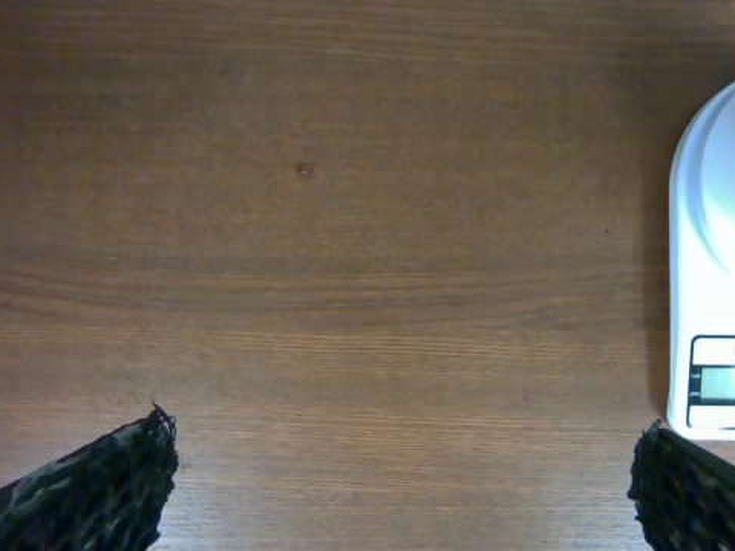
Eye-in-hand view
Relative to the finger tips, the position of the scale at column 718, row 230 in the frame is higher.
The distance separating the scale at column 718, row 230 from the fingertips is 256 mm.
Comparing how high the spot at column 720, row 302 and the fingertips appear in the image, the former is higher.
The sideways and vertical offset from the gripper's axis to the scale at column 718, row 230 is 171 mm to the right and 26 mm down.
